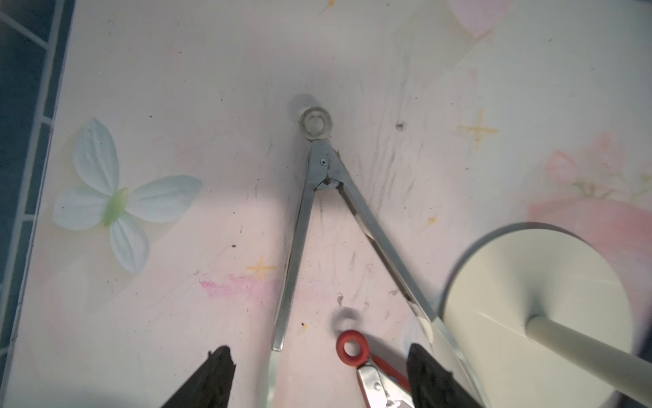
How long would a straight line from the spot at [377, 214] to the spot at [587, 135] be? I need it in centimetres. 17.6 centimeters
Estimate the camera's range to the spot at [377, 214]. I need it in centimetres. 18.0 centimeters
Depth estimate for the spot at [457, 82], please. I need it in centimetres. 18.2 centimeters
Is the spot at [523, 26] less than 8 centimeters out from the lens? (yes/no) No
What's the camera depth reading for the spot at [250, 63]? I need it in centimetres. 18.7 centimeters
